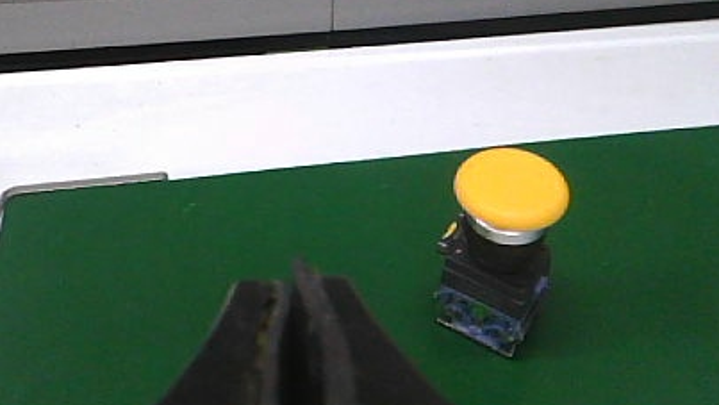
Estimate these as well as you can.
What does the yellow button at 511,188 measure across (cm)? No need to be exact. 4 cm
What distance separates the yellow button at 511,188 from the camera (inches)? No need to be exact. 12 in
